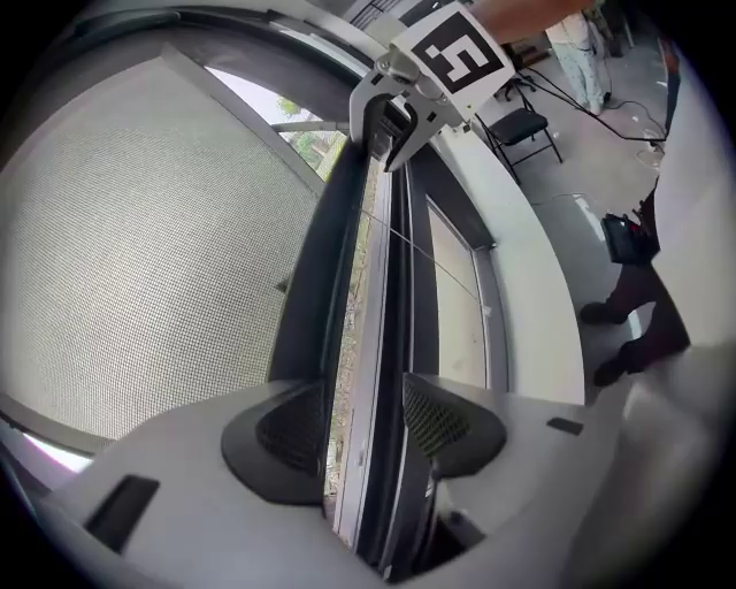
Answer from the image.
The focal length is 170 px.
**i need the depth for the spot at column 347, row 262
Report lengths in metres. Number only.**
0.122

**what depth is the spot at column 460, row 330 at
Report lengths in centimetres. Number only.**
70.0

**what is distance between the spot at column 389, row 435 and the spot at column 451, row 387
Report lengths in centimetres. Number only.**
11.4

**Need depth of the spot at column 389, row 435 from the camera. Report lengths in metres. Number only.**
0.134

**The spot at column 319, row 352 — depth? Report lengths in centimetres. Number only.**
10.3

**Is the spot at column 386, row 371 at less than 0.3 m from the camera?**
Yes

